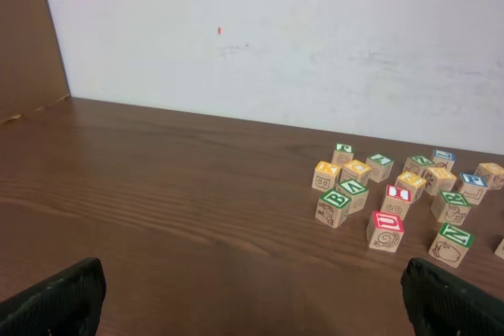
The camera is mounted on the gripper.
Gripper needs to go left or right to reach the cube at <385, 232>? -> right
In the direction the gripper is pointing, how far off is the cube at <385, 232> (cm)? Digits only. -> 19.0
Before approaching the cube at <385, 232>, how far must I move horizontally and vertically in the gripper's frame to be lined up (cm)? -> 14.3 right, 13.2 down
